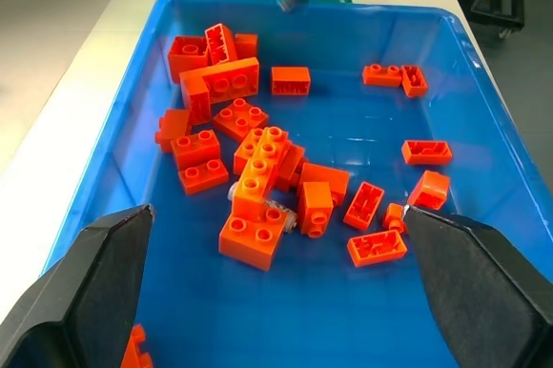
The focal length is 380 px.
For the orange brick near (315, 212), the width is 20 millimetres.
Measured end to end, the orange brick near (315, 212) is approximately 33 millimetres.
